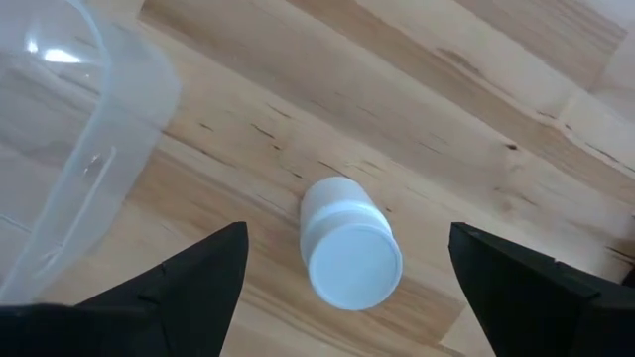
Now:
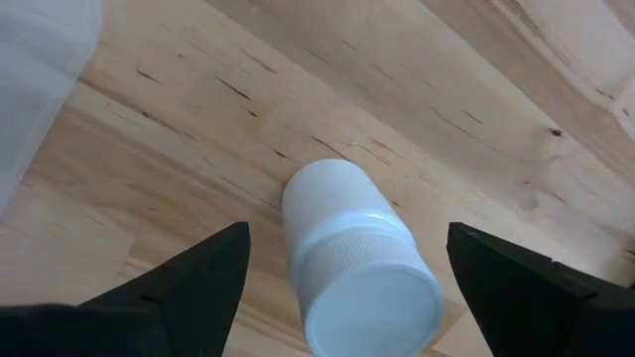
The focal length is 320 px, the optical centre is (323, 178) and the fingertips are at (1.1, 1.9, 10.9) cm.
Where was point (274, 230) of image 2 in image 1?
[294, 234]
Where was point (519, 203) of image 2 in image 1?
[494, 207]
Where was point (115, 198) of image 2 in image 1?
[183, 213]
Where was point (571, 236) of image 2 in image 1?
[549, 235]
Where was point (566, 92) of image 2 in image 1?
[512, 115]
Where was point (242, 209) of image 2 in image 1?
[271, 218]
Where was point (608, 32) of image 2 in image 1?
[536, 69]
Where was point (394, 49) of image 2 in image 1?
[373, 95]
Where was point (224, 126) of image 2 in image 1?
[257, 157]
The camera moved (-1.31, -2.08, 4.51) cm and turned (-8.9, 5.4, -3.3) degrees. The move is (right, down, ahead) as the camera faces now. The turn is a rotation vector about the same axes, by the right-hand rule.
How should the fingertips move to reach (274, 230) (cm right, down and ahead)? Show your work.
In image 1: (294, 234)
Lens distortion: small
With the camera's turn undone = (294, 234) rotated by (8.9, -5.4, 3.3) degrees = (262, 182)
Parallax in y = 182 - 230 = -48 px
Pixels from centre = 182 - 178 = 4 px
Depth = (focal length * move down - pixels from centre * move ahead) / parallax = (320 * (-2.08) - 4 * 4.51) / (-48) = (-665.6 - 18.04) / (-48) = -683.64 / (-48) = 14.2 cm
Right of the camera = (x - centre x) * depth / focal length = (274 - 323) * 14.2 / 320 = -2.2 cm
Down from the camera = (y - centre y) * depth / focal length = (230 - 178) * 14.2 / 320 = 2.3 cm
From the fingertips = (right, down, depth) - fingertips = (-2.2, 2.3, 14.2) - (1.1, 1.9, 10.9) = (-3.3, 0.4, 3.3) cm
Between the fingers? no
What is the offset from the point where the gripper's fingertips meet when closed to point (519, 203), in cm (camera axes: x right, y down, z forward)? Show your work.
In image 1: (494, 207)
Lens distortion: small
With the camera's turn undone = (494, 207) rotated by (8.9, -5.4, 3.3) degrees = (456, 165)
Parallax in x = 456 - 519 = -63 px
Pixels from centre = 456 - 323 = 133 px
Depth = (focal length * move right - pixels from centre * move ahead) / parallax = (320 * (-1.31) - 133 * 4.51) / (-63) = (-419.2 - 599.83) / (-63) = -1019.03 / (-63) = 16.2 cm
Right of the camera = (x - centre x) * depth / focal length = (519 - 323) * 16.2 / 320 = 9.9 cm
Down from the camera = (y - centre y) * depth / focal length = (203 - 178) * 16.2 / 320 = 1.3 cm
From the fingertips = (right, down, depth) - fingertips = (9.9, 1.3, 16.2) - (1.1, 1.9, 10.9) = (8.8, -0.6, 5.3) cm
Between the fingers? no
